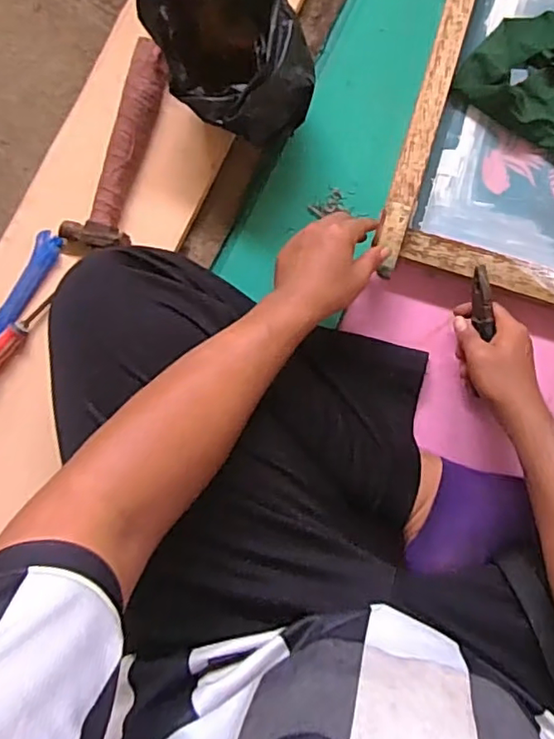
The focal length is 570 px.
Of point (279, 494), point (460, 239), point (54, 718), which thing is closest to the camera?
point (54, 718)

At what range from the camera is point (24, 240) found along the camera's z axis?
2.328 ft

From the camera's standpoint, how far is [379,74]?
0.655m

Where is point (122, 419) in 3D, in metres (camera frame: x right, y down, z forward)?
(-0.106, 0.029, 0.440)

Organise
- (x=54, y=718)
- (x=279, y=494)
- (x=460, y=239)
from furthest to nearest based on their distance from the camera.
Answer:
(x=460, y=239) → (x=279, y=494) → (x=54, y=718)

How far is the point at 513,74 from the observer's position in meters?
0.618

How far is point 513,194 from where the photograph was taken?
636 mm

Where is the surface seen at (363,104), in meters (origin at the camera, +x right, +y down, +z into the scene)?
(0.109, -0.333, 0.659)

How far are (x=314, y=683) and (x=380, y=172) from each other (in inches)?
20.59

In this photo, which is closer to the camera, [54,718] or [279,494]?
[54,718]

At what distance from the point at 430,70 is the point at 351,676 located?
1.981 ft

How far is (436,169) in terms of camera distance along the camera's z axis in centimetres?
65.3

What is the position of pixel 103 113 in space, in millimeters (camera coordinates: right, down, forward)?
(-209, -316, 683)

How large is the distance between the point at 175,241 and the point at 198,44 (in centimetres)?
22.9

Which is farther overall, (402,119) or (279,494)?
(402,119)

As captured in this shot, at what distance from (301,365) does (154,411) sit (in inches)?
7.28

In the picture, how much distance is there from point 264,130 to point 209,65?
0.118 meters

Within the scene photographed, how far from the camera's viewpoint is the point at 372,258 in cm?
57.5

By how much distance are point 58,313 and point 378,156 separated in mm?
396

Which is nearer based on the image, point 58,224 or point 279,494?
point 279,494

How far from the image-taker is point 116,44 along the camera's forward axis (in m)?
0.674

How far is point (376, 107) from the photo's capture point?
0.657m

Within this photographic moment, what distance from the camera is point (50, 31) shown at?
70.8 cm
